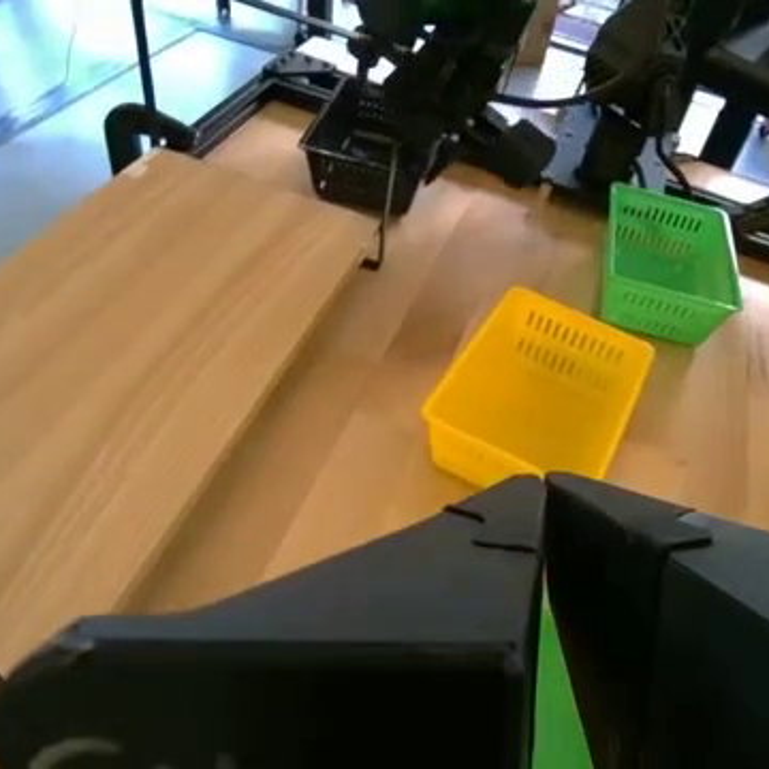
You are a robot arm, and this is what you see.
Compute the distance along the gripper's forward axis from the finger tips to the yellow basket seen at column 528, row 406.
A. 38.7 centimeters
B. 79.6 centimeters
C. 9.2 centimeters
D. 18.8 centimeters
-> A
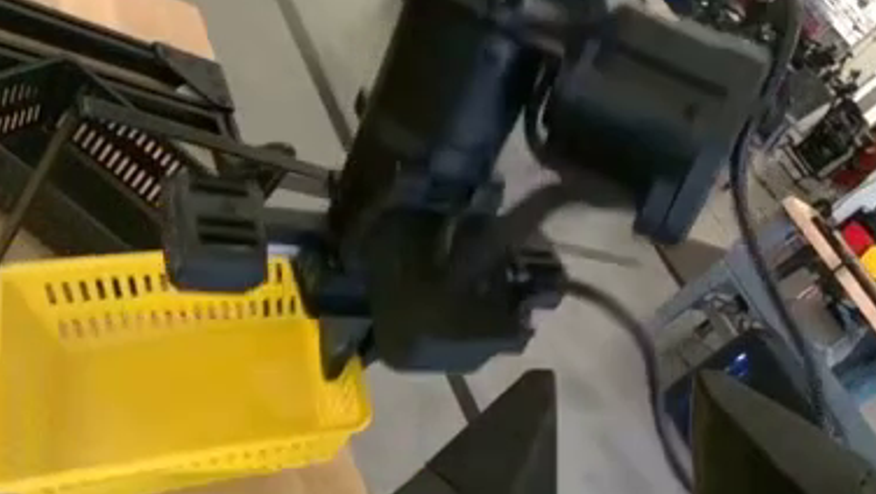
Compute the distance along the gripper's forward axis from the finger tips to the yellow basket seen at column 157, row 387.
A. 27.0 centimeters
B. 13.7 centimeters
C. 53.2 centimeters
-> A
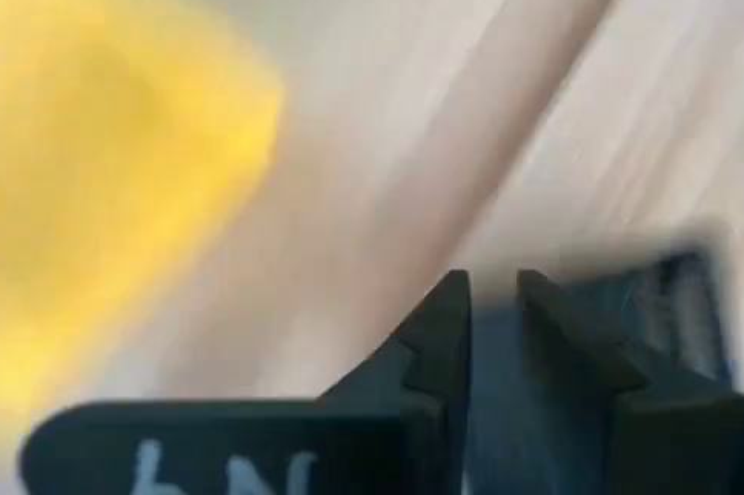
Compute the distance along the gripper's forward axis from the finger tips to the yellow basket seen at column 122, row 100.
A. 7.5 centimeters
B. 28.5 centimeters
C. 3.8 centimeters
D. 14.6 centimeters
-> D
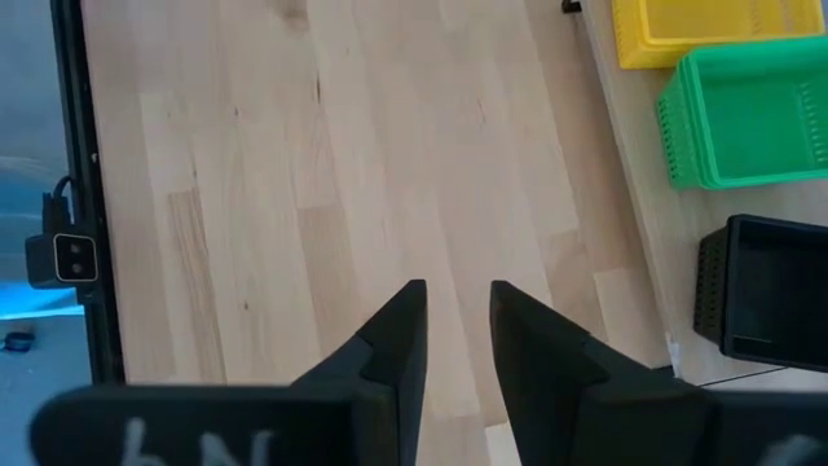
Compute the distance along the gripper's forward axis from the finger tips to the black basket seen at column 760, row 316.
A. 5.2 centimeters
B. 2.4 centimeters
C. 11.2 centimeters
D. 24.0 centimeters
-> D
